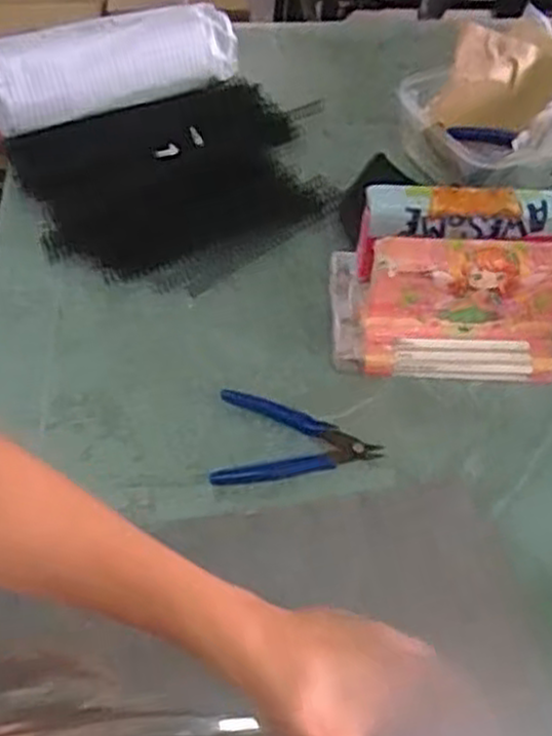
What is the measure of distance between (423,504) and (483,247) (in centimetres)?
19.0

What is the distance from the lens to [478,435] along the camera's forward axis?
605 millimetres

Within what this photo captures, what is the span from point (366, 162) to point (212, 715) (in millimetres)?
558

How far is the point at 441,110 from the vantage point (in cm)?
82.8

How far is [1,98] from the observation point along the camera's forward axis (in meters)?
0.81

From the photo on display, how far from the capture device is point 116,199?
0.80m

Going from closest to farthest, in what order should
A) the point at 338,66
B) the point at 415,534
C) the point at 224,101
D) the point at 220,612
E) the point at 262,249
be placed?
the point at 220,612 → the point at 415,534 → the point at 262,249 → the point at 224,101 → the point at 338,66

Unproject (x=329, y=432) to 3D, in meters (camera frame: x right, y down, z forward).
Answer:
(0.041, 0.049, 0.603)

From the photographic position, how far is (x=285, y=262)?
2.446 ft

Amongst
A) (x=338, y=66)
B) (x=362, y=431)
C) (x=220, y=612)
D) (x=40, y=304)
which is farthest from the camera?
(x=338, y=66)

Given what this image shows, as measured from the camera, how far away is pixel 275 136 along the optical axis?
2.960ft

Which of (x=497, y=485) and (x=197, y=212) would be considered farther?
(x=197, y=212)

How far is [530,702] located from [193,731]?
205 mm

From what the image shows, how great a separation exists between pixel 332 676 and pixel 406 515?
21.1 centimetres

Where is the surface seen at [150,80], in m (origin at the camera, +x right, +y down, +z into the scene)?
(-0.139, -0.318, 0.876)

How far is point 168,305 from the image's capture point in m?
0.70

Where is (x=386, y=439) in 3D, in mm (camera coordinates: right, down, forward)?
(84, 55, 606)

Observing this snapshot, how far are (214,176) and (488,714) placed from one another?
56.7 centimetres

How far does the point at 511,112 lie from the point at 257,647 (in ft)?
2.25

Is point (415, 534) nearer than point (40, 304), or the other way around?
point (415, 534)

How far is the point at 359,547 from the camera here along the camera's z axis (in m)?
0.55

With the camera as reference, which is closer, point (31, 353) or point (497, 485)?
point (497, 485)

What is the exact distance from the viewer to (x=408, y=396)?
24.83 inches
